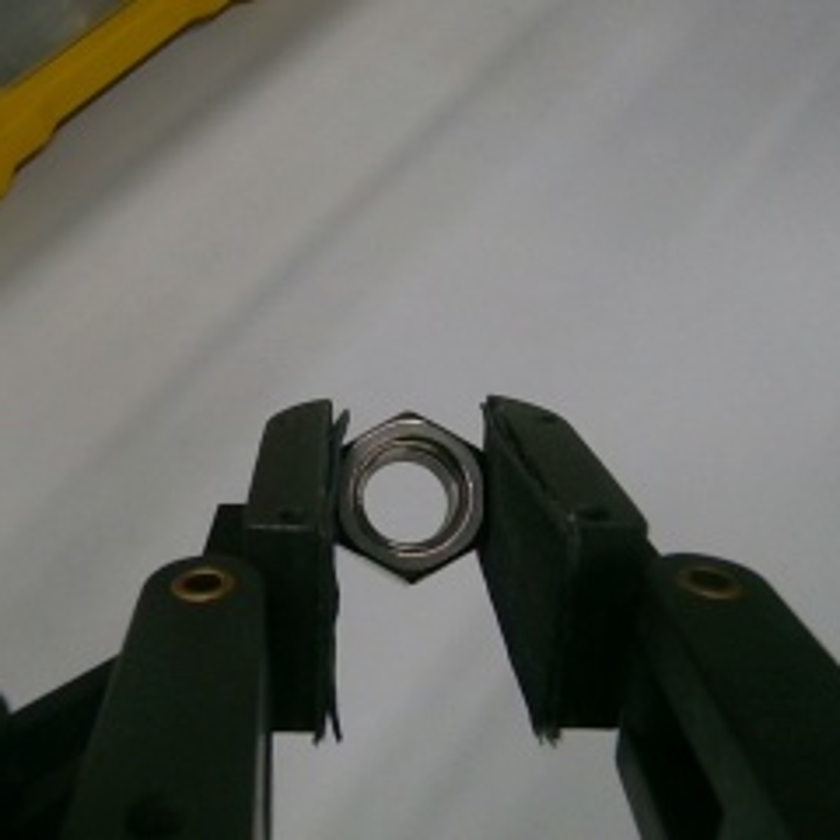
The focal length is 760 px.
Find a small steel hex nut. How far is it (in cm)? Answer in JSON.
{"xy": [407, 439], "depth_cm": 9.4}
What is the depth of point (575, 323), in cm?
25.5
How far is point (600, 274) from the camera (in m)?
0.263
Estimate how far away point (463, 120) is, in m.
0.298
